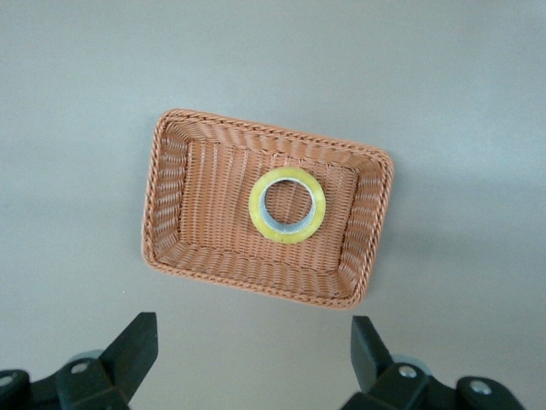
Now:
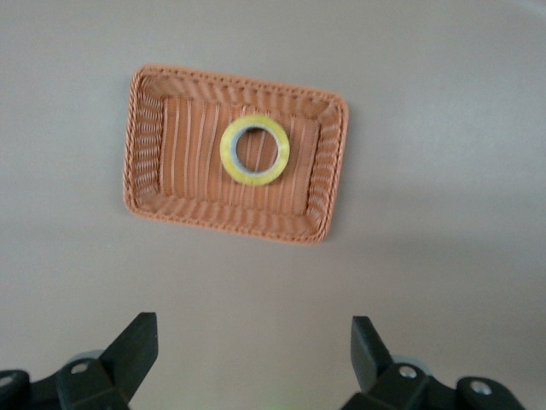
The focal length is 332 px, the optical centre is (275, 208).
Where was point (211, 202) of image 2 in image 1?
[235, 254]
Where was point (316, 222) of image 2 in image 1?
[350, 283]
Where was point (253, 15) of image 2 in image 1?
[290, 55]
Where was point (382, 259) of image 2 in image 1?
[418, 320]
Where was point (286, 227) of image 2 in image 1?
[316, 287]
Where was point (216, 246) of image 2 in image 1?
[238, 299]
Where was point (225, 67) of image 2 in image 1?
[256, 110]
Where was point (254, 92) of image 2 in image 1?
[289, 142]
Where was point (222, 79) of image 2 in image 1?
[254, 127]
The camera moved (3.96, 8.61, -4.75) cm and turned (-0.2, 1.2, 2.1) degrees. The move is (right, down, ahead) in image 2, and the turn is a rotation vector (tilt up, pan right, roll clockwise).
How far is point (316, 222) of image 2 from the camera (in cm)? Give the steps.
Same point in image 1: (350, 283)
Lens distortion: small
With the camera's turn undone = (350, 283) rotated by (0.2, -1.2, -2.1) degrees = (345, 279)
Shift in y = 279 - 222 = 57 px
Pixels from centre = 279 - 208 = 71 px
Depth = (focal length * move down - pixels from centre * move ahead) / shift = (332 * 8.61 - 71 * (-4.75)) / 57 = (2858.52 - (-337.25)) / 57 = 3195.77 / 57 = 56.1 cm
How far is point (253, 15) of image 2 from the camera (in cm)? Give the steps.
Same point in image 1: (290, 55)
Lens distortion: small
With the camera's turn undone = (290, 55) rotated by (0.2, -1.2, -2.1) degrees = (277, 53)
Shift in y = 53 - 15 = 38 px
Pixels from centre = 53 - 208 = -155 px
Depth = (focal length * move down - pixels from centre * move ahead) / shift = (332 * 8.61 - (-155) * (-4.75)) / 38 = (2858.52 - 736.25) / 38 = 2122.27 / 38 = 55.8 cm
